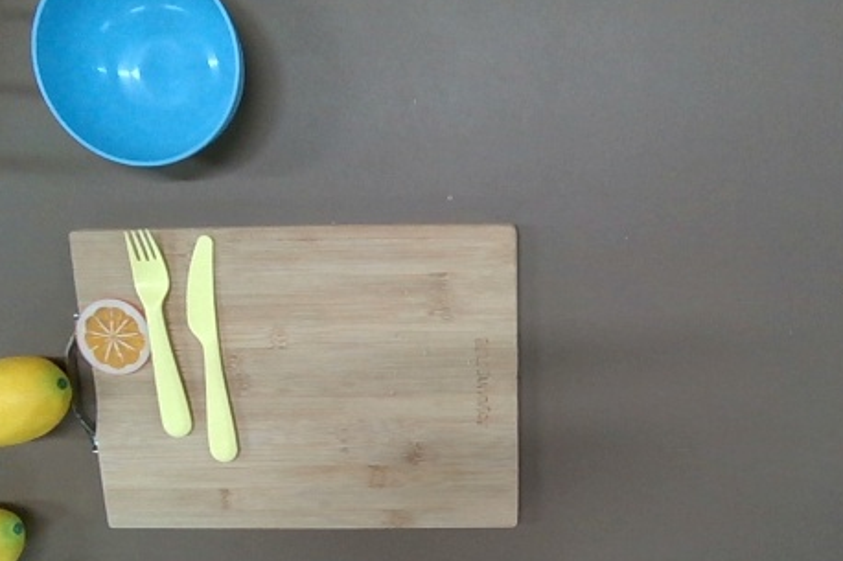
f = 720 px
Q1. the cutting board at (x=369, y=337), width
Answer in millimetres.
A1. ~321 mm.

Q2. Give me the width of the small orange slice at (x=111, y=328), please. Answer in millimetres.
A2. ~55 mm.

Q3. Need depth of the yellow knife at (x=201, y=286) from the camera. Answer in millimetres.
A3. ~525 mm.

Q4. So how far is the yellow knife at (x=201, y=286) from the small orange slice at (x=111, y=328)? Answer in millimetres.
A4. ~77 mm.

